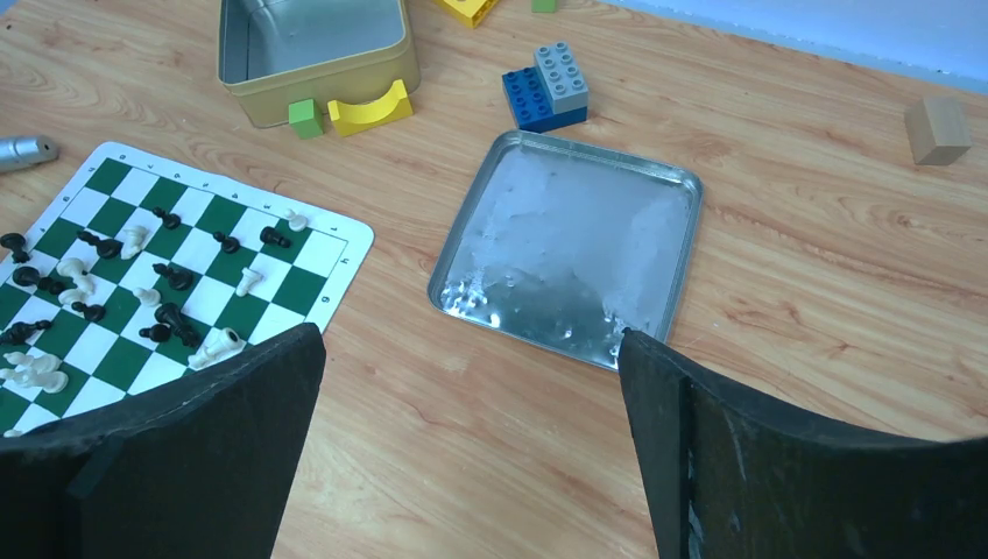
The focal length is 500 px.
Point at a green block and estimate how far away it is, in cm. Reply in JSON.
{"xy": [303, 113], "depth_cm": 47.2}
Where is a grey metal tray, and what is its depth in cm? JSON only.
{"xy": [560, 270], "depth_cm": 40.2}
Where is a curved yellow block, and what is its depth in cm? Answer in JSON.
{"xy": [354, 119], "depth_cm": 47.7}
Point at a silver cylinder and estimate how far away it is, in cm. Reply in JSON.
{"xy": [26, 150], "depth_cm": 49.6}
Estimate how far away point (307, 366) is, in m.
0.134
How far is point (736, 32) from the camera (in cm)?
48.9
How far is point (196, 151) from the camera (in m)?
0.501
